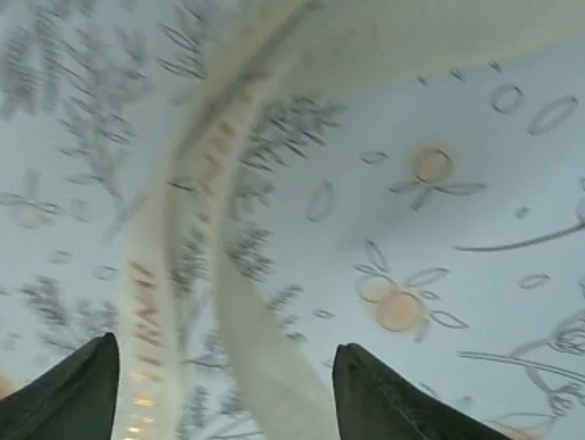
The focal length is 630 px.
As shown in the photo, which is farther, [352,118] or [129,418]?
[129,418]

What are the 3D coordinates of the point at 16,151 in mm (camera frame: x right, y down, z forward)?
(-79, -20, 173)

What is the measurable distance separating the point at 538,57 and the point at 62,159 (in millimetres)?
123

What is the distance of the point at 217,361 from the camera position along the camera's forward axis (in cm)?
19.2

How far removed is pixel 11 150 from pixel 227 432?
0.112 m

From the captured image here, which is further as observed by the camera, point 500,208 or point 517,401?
point 517,401

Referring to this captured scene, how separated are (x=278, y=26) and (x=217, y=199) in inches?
1.86

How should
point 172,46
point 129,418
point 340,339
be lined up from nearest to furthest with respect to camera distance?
point 172,46, point 340,339, point 129,418

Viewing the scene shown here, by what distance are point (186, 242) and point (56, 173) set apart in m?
0.042

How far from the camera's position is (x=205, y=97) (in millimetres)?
161

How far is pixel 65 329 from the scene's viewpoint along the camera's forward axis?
0.195 m

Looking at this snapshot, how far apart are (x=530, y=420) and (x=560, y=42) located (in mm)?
105

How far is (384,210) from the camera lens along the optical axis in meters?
0.167

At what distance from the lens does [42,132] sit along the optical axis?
0.170m

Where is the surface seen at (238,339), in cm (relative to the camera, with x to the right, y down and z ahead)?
(-1.7, 3.6, 18.8)

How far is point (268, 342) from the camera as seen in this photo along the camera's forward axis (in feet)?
0.613

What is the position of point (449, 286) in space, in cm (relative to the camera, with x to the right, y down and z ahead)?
(4.2, 1.8, 17.2)

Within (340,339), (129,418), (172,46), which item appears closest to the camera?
(172,46)

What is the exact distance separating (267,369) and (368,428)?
8.3 centimetres

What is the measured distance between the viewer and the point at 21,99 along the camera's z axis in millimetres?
167

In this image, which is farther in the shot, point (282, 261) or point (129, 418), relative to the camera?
point (129, 418)

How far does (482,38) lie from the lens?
148 mm

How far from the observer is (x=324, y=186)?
0.545 feet
